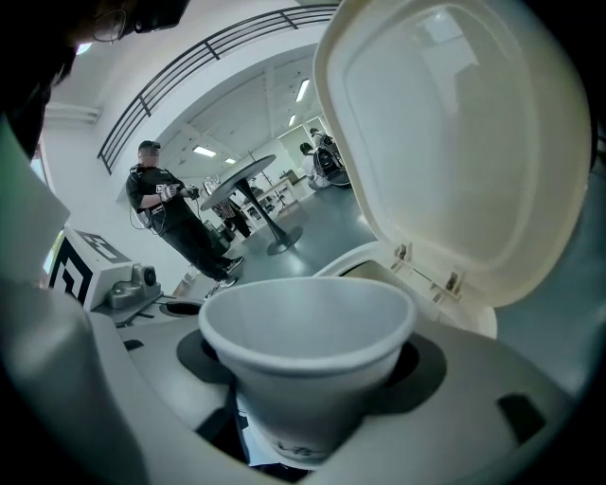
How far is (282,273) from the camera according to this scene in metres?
1.038

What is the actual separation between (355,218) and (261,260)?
0.969 meters

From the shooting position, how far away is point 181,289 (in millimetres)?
2598

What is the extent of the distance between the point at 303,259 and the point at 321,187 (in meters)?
1.611

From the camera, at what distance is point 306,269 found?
93.4 centimetres

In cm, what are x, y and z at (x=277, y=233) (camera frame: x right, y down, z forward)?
(-24.8, -8.9, 139.1)

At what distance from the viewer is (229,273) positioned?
1.632 m

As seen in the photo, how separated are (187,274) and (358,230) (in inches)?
151.78

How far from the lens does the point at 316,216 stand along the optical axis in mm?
1537

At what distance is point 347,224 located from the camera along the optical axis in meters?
1.098

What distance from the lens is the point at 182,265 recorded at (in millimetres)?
2926

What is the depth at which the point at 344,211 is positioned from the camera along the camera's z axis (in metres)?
1.293

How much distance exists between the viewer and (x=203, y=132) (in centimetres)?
268.2

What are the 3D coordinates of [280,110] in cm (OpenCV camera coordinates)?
(-79.3, -465.4, 397.8)

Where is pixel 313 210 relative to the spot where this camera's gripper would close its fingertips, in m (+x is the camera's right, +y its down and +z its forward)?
(0.135, -0.440, 1.614)

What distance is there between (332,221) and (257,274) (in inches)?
32.55

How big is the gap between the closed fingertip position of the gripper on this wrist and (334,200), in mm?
1659

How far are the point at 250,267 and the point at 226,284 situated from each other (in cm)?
32.6

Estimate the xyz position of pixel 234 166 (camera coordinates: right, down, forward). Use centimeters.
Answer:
(-314.3, -348.5, 575.5)

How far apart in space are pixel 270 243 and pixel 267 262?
0.371 m
